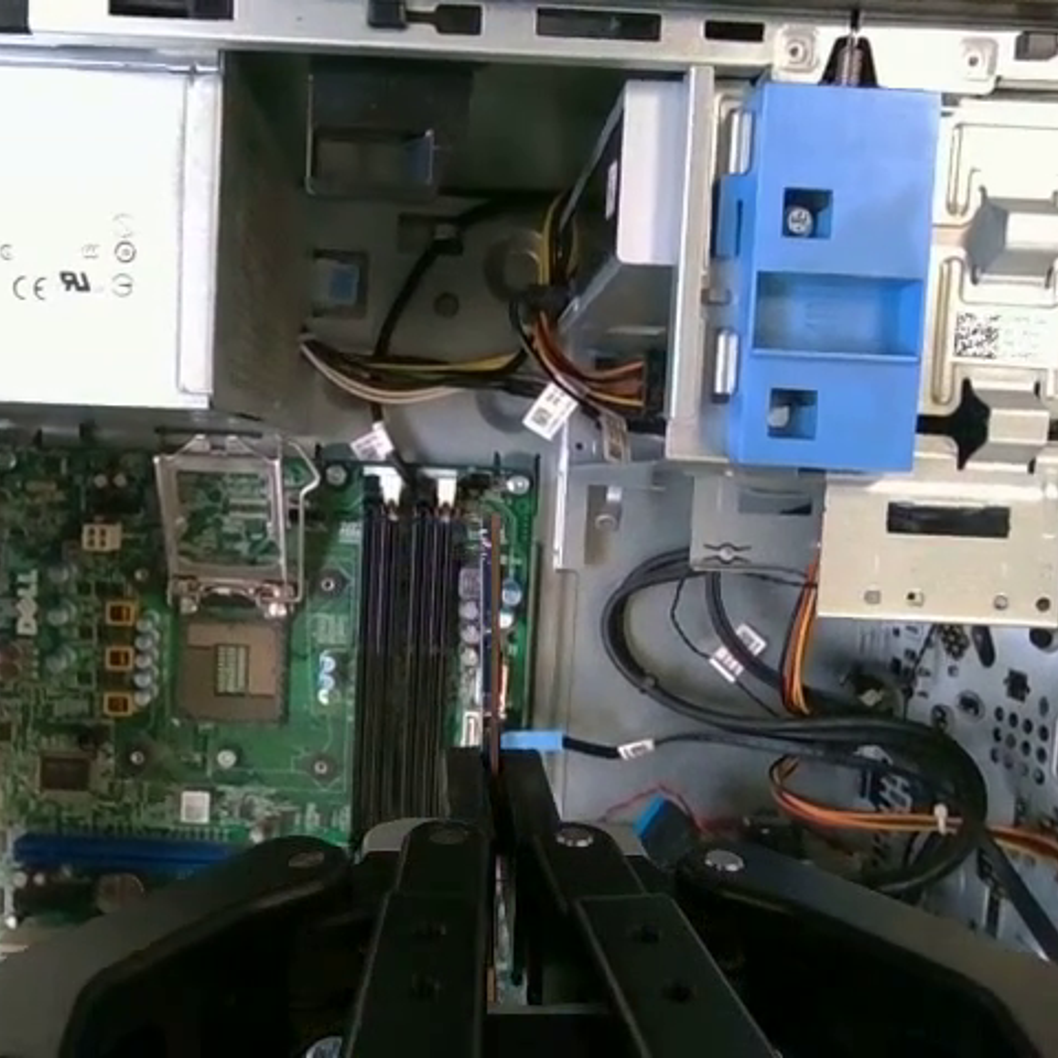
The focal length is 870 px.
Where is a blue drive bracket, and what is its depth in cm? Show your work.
Location: (825, 265)
Edges: (805, 469), (833, 84)
Span in pixels = sqrt((833 - 805)^2 + (469 - 84)^2) = 386 px
Actual span ≈ 8.3 cm
Depth = focal length * actual span / span in pixels = 870 * 8.3 / 386 = 18.7 cm
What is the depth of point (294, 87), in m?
0.218
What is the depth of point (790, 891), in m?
0.101
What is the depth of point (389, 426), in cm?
35.2
